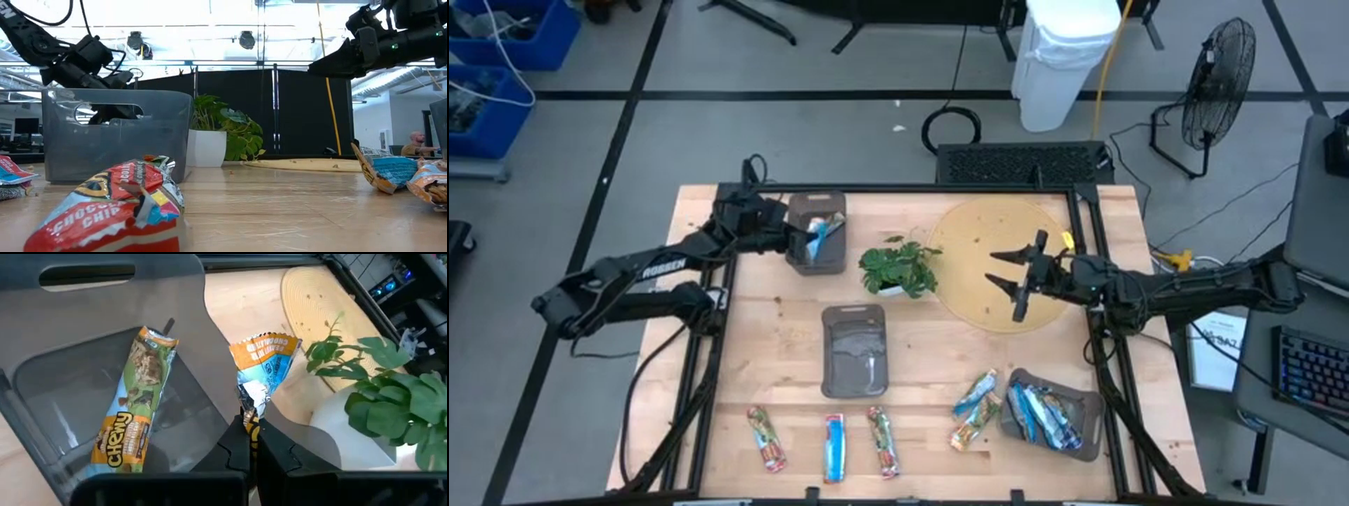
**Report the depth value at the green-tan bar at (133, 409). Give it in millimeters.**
153

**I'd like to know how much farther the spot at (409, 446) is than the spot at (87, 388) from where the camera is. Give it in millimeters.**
228

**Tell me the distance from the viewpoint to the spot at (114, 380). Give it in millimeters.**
181

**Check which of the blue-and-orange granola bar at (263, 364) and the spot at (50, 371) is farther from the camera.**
spot at (50, 371)

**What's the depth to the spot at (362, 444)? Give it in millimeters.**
219

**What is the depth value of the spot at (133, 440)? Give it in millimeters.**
142

